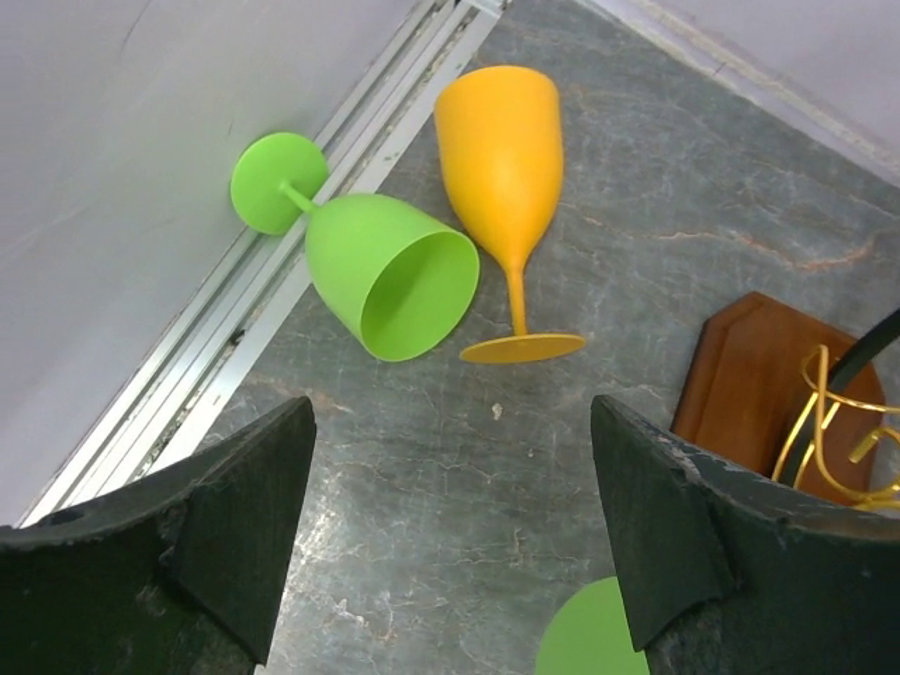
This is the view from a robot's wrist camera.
Input: Measure the sideways offset of the stem @ column 298, row 197 from the jaws. Give it in cm.
Output: 10.6 cm left or so.
Input: For this image, determine the depth of the stem @ column 298, row 197. Give it in cm.
Output: Roughly 37.8 cm from the viewpoint.
